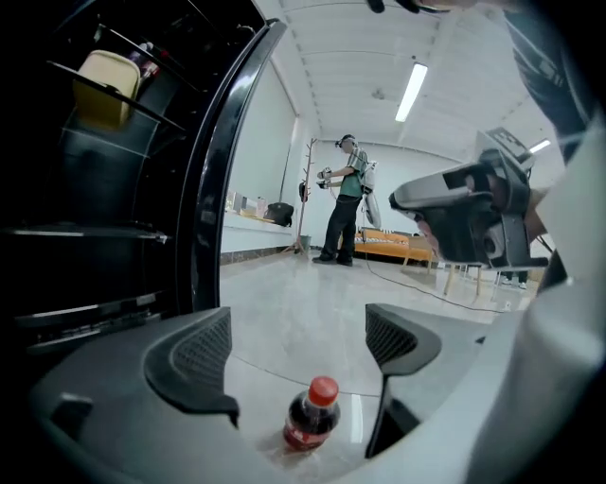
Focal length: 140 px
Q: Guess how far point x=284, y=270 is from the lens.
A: 44.2 inches
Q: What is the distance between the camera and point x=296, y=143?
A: 90.2 inches
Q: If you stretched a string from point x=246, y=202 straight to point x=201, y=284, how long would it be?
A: 55.8 inches
